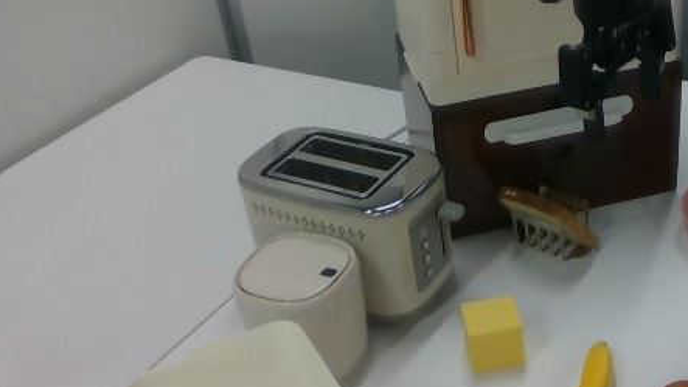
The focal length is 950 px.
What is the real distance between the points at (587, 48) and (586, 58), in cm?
1.5
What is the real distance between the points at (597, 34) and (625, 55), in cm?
3.8
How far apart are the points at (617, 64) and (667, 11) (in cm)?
8.9
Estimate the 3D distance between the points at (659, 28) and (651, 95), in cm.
7.0
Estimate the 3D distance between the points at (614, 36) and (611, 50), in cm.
1.3
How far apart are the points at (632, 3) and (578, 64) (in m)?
0.072
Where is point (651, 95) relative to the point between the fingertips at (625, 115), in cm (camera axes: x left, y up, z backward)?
-3.0, 2.2, -2.1
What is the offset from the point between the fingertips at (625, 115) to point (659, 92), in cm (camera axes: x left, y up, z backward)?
-3.7, 2.4, -1.2
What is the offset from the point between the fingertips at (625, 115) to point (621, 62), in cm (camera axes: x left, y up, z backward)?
1.1, 4.7, 4.6
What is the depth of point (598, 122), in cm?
90.7
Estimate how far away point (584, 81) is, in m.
0.868
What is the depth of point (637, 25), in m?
0.903
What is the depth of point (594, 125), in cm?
90.6
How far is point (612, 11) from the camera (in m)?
0.852
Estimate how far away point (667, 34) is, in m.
0.940
